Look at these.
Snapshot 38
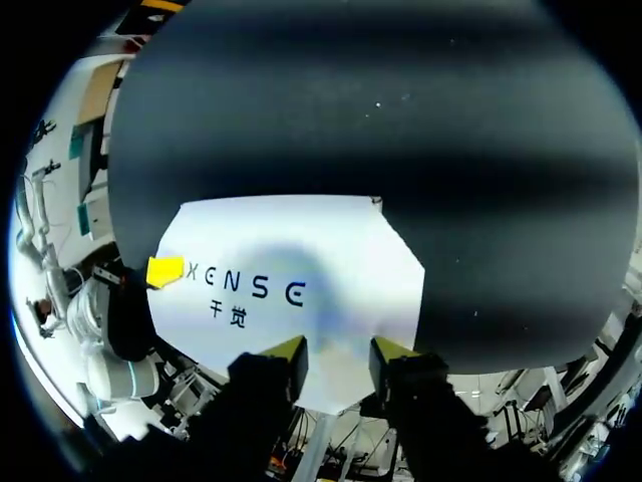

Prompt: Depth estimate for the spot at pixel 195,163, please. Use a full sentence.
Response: From the viewpoint of this photo, the spot at pixel 195,163 is 20 cm away.

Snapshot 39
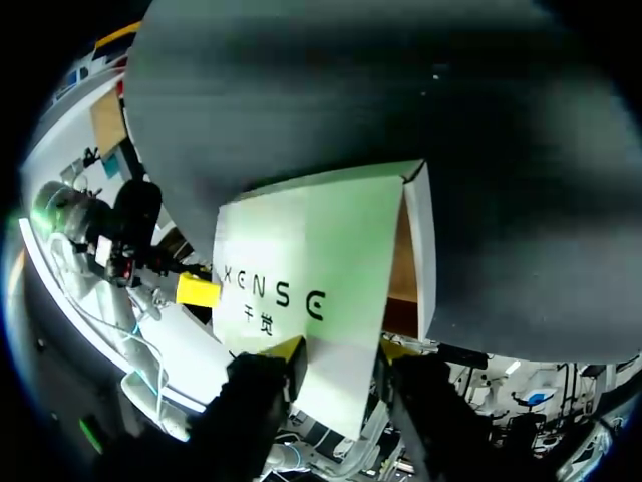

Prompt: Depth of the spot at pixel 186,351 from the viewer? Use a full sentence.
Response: From where the picture was taken, the spot at pixel 186,351 is about 246 cm away.

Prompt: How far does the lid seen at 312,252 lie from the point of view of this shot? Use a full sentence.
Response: The lid seen at 312,252 appears at a camera distance of 12 cm.

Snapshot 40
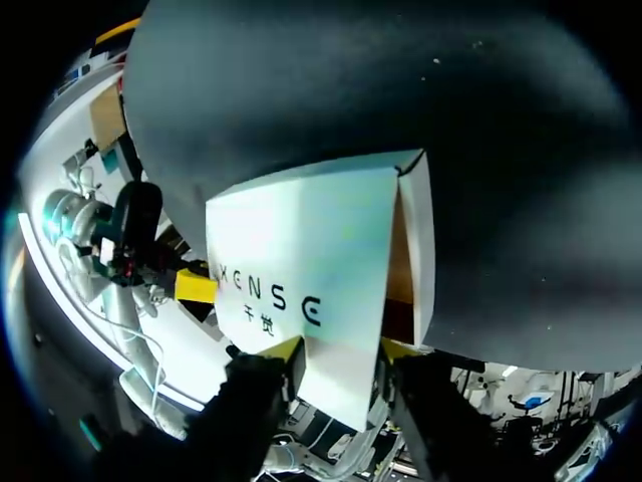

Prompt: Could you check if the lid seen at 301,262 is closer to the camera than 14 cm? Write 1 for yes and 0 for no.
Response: 1

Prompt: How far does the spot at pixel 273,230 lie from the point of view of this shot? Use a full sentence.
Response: The spot at pixel 273,230 lies at roughly 12 cm from the camera.

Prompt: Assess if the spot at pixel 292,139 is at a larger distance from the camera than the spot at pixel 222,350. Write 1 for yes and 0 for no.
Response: 0

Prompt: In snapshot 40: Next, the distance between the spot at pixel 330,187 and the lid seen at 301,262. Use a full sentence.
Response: The 3D distance between the spot at pixel 330,187 and the lid seen at 301,262 comes to 4 cm.

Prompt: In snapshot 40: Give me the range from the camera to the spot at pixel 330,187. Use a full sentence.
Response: Seen from the camera, the spot at pixel 330,187 lies at a depth of 9 cm.

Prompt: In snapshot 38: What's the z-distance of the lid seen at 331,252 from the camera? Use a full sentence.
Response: The distance from the camera to the lid seen at 331,252 is 13 cm.

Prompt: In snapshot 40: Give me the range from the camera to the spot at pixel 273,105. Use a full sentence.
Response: The spot at pixel 273,105 appears at a camera distance of 11 cm.

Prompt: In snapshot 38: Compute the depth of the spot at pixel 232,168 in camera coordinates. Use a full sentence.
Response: The spot at pixel 232,168 appears at a camera distance of 19 cm.

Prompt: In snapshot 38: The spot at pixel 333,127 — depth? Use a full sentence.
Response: Along the camera's viewing axis, the spot at pixel 333,127 is 15 cm out.

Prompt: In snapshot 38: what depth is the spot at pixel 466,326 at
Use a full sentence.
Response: In camera coordinates, the spot at pixel 466,326 has a depth of 18 cm.

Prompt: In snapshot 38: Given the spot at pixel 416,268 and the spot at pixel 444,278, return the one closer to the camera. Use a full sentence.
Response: Weighing the spot at pixel 416,268 against the spot at pixel 444,278 for camera distance, the nearer is the spot at pixel 416,268.

